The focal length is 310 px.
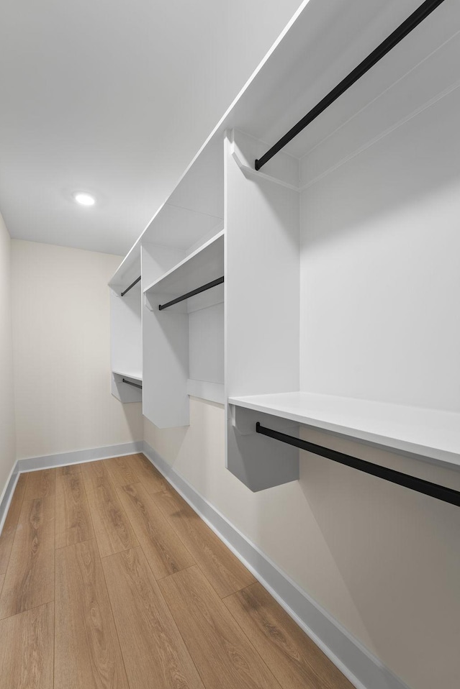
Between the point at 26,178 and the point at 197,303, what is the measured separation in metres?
1.28

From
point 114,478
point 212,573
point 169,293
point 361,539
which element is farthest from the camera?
point 114,478

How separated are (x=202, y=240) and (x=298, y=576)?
190cm

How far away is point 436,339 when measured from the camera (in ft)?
2.64

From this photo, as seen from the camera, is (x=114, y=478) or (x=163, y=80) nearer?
(x=163, y=80)

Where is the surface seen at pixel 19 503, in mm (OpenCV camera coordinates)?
(-1604, 1212, 2377)

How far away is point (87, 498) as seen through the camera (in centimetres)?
244

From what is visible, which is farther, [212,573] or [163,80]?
[212,573]

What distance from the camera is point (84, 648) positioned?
1.20m

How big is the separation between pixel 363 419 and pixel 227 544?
1.48m

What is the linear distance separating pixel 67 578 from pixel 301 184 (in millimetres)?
2159

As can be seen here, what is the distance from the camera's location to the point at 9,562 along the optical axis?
1.70 meters

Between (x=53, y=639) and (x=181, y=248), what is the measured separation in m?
2.16

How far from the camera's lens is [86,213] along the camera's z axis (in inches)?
94.5

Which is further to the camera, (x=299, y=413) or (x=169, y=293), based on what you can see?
(x=169, y=293)

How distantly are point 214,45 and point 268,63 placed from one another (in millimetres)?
439

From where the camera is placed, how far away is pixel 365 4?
0.69m

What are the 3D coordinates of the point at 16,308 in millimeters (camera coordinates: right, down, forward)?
(-2034, -347, 2975)

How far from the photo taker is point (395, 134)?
897 millimetres

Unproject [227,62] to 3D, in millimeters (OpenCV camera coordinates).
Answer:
(-8, -1057, 1166)

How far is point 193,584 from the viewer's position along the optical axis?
1.52 m

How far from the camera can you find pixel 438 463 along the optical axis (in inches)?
30.3

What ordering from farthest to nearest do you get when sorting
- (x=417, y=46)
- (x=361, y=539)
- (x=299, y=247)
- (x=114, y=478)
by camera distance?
(x=114, y=478) → (x=299, y=247) → (x=361, y=539) → (x=417, y=46)
